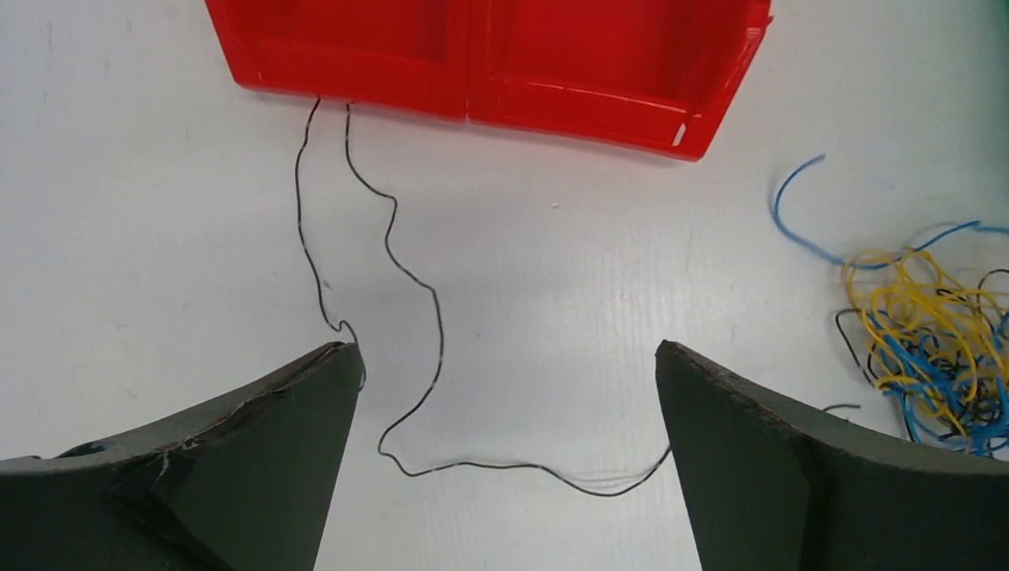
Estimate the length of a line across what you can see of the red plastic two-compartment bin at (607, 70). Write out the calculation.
Real size: about 24.1 cm
Opposite edges: (236, 80), (740, 80)
Size in the image = 740 - 236 = 504 px
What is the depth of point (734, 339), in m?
0.284
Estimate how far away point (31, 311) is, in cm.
29.4
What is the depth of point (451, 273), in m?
0.288
